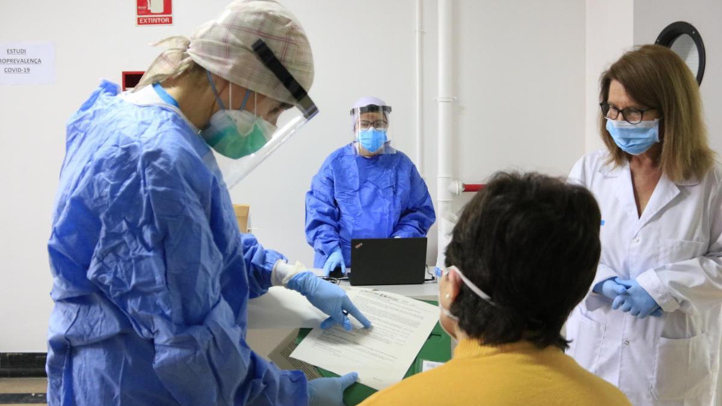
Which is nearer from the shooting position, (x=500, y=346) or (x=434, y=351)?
(x=500, y=346)

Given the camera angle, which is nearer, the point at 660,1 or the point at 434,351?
the point at 434,351

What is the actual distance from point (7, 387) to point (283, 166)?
6.44 ft

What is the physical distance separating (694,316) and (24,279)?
11.3 feet

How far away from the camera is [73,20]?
11.1 ft

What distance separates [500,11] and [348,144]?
1.22m

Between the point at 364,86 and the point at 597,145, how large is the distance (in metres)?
1.40

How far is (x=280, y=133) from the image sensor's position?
122 cm

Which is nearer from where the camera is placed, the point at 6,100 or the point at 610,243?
the point at 610,243

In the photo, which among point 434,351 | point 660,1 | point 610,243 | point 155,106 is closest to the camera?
point 155,106

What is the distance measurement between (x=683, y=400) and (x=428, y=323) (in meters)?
0.71

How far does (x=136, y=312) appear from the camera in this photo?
863 mm

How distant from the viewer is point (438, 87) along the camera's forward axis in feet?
11.2

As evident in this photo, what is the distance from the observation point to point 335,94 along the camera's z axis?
11.2ft

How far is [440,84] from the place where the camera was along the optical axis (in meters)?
3.37

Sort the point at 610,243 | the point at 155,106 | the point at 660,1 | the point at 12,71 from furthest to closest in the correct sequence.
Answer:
the point at 12,71 > the point at 660,1 > the point at 610,243 > the point at 155,106

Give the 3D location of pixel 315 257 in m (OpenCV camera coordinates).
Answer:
(-0.22, 0.27, 2.79)

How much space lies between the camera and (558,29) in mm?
3451

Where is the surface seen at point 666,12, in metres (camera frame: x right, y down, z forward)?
(1.44, -0.90, 2.72)

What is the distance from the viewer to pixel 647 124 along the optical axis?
1469mm

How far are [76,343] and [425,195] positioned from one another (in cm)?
216

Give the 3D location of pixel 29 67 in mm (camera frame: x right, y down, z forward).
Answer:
(-1942, -794, 3375)

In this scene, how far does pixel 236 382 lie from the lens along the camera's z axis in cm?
94
